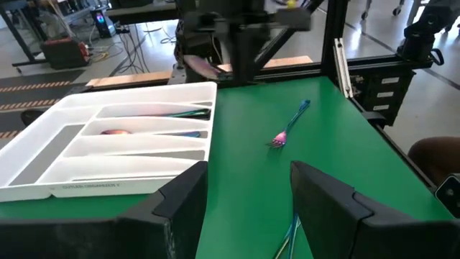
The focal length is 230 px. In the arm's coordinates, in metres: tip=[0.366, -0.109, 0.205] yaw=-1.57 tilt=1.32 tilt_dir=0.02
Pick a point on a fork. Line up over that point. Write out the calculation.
Fork: pixel (288, 126)
Spot straight below the gripper: below the picture
Error right in the picture ≈ 0.088 m
Error up in the picture ≈ 0.322 m
Picture right, in the arm's axes = (cos(yaw), sin(yaw)) = (cos(-1.57), sin(-1.57)) = (0.001, -1.000)
Picture up, in the arm's axes = (-sin(yaw), cos(yaw)) = (1.000, 0.001)
Move = error right · picture right + error up · picture up = 0.088 · (0.001, -1.000) + 0.322 · (1.000, 0.001) = (0.322, -0.088) m
New position = tip + move = (0.366, -0.109) + (0.322, -0.088) = (0.688, -0.197) m
Distance to move = √(0.322² + (-0.088)²) = 0.334 m
Lined up already (within 0.02 m)? 0.334 ≥ 0.02, so no
